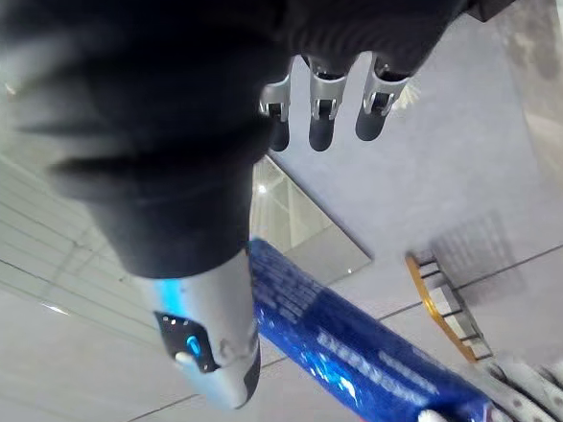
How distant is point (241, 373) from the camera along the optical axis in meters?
0.106

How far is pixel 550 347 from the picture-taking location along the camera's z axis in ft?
3.308

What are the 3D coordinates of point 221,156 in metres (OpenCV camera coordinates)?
(-0.012, -0.010, 0.056)

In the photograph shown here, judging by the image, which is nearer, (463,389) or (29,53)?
(29,53)

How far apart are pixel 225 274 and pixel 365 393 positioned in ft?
0.348

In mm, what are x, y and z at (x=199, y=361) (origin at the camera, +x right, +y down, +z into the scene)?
(-23, 41, 78)

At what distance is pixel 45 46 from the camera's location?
0.121 ft

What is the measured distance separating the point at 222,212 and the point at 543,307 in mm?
1075

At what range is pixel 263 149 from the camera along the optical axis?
6.6cm

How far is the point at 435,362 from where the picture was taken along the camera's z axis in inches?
5.49

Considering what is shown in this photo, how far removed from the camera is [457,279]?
2.236 ft

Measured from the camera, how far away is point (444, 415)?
125 millimetres

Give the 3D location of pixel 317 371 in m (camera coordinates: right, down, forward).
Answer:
(0.018, 0.078, 0.138)

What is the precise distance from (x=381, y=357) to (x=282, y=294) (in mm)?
54

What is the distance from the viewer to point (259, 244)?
160mm

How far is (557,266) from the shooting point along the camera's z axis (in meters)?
0.675

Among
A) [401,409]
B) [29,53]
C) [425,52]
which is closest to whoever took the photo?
[29,53]

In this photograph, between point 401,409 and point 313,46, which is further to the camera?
point 401,409

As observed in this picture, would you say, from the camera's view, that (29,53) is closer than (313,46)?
Yes

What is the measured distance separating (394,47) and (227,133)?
4.7cm

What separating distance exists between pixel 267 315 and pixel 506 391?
0.128 metres

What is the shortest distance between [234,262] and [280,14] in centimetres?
5.2

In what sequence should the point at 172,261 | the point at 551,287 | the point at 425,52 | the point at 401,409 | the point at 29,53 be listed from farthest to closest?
the point at 551,287 → the point at 401,409 → the point at 425,52 → the point at 172,261 → the point at 29,53
